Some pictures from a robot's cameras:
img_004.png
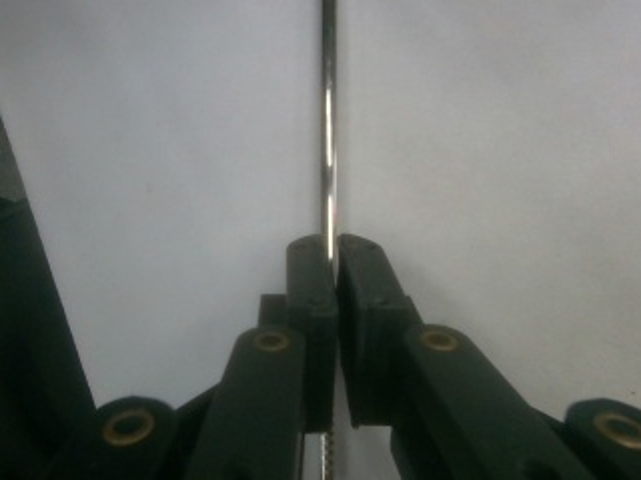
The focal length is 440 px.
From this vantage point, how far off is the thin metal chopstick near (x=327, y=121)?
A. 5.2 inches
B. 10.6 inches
A

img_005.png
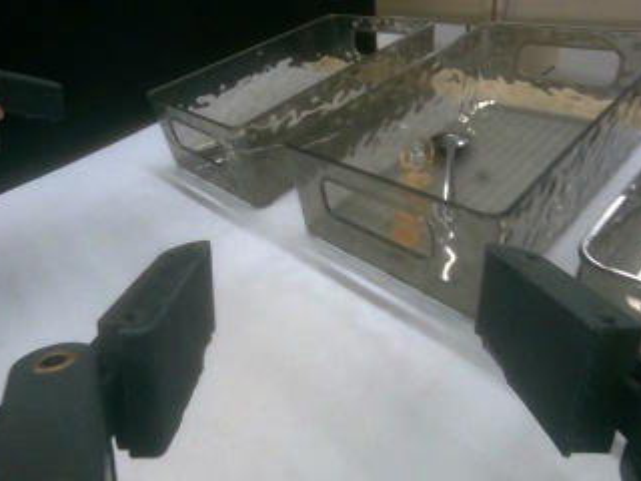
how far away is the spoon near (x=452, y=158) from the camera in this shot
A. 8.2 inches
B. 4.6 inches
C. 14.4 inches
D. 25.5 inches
C

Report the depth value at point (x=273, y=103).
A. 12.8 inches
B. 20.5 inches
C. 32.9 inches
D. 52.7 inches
B

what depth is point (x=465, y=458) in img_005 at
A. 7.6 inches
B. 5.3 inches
A

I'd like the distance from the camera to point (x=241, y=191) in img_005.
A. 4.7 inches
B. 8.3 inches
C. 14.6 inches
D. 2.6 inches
C

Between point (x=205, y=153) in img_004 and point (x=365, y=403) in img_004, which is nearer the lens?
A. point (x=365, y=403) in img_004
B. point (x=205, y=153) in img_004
A

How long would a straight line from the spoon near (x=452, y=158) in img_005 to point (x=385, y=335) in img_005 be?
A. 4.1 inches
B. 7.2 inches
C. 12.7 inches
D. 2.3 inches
B

